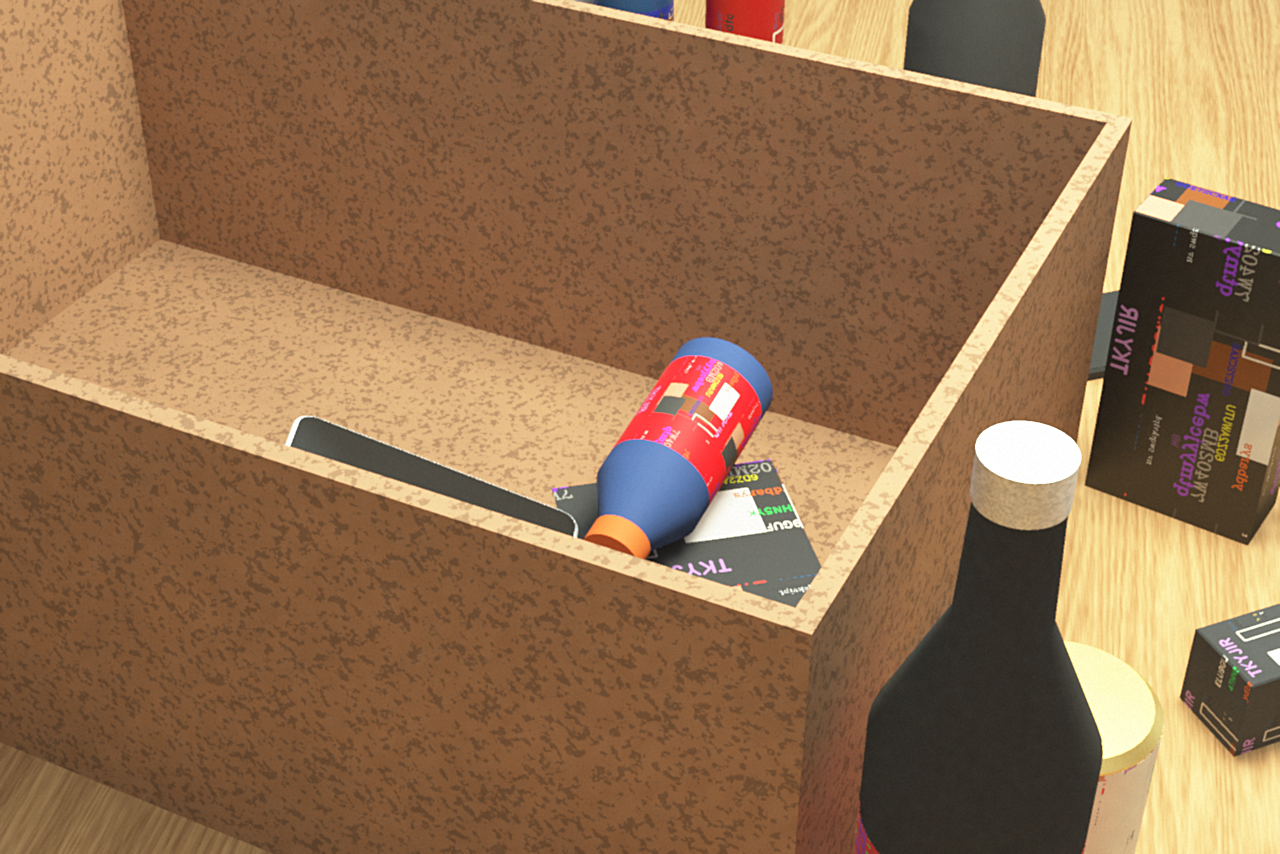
Find the depth of the bottle at (679,447). Report lengths in centimeters. 93.9 cm.
Determine whether the point at (866,47) or the point at (149,396) is closer to the camera. The point at (149,396).
At what distance from the camera does the box at (1195,364) appear (centimeters)? 96.8 cm.
What's the camera's distance to the point at (178,235) (centimeters)? 123.2 cm.
Could you tell me how far apart the bottle at (679,447) and the box at (1195,364) really are (centimeters)? 26.1 cm.
